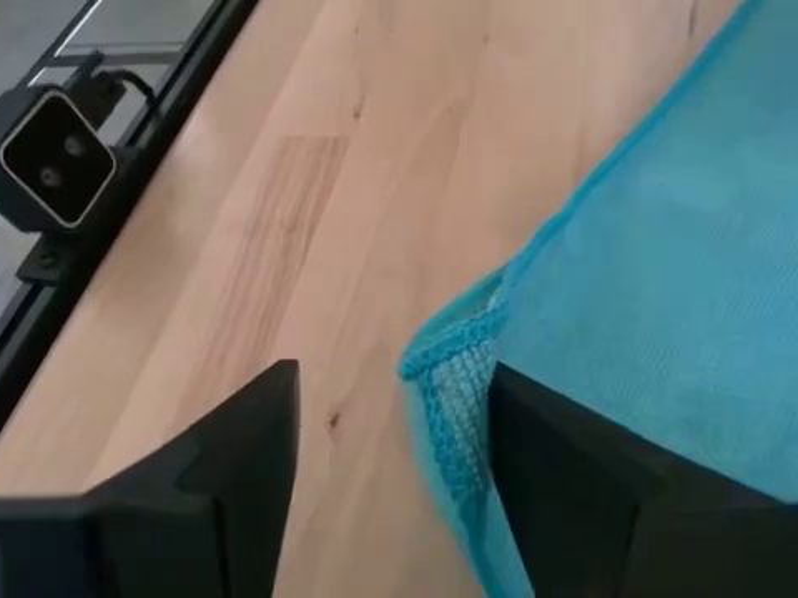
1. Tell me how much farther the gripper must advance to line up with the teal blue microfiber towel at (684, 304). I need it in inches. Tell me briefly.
Around 2.0 inches to go.
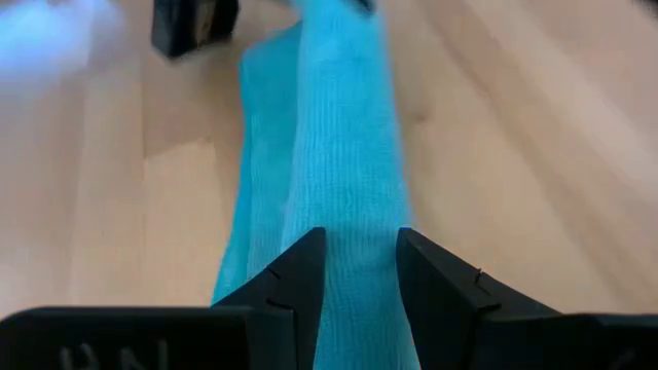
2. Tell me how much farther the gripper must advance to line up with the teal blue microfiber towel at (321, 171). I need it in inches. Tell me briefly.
Around 0.9 inches to go.
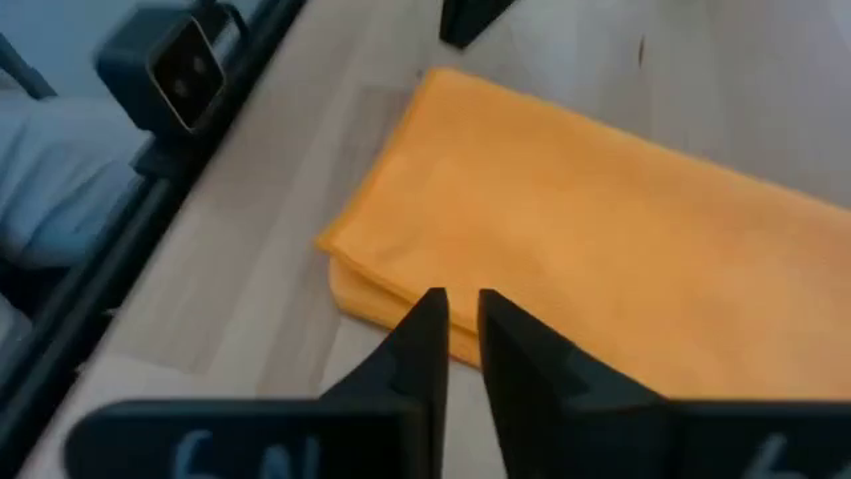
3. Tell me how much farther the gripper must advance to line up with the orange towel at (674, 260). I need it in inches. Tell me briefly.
Around 3.6 inches to go.
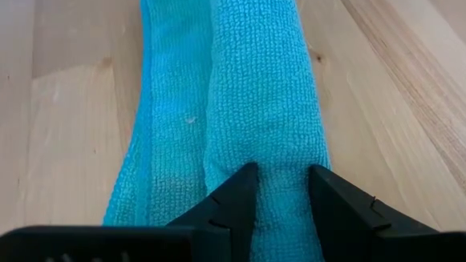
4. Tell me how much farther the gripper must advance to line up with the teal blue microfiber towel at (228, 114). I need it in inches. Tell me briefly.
Around 0.3 inches to go.
